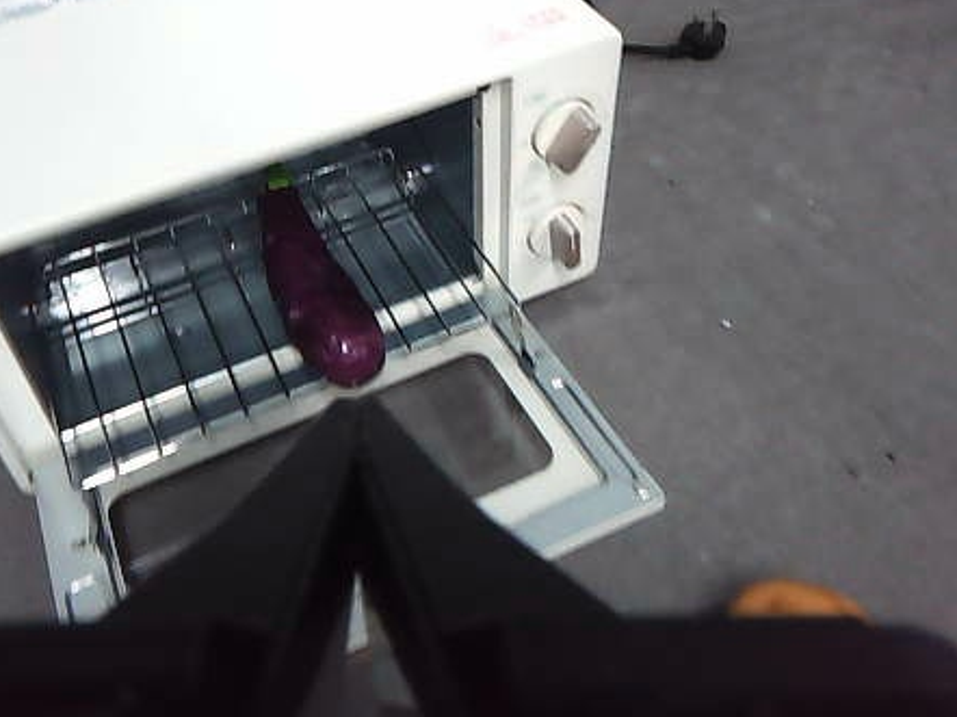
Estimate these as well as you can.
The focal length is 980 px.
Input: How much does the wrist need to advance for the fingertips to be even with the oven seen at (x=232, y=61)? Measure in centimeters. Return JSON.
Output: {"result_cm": 39.7}
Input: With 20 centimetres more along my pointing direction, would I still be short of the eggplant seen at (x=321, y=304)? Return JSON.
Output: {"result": true}
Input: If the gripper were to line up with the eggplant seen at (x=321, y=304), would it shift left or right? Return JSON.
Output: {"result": "left"}
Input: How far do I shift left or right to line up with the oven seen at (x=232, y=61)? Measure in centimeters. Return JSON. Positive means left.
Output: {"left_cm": 6.4}
